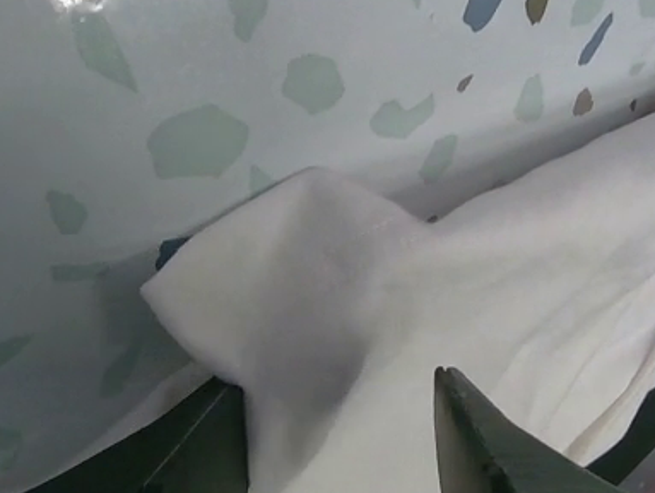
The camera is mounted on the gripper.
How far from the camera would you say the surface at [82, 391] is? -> The depth is 14.0 centimetres.
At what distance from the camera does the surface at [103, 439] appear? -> The surface at [103, 439] sits about 15.0 centimetres away.
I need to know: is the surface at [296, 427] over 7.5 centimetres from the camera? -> Yep
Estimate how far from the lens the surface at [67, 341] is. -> Estimated at 13.1 centimetres.
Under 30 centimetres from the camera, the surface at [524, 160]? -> Yep
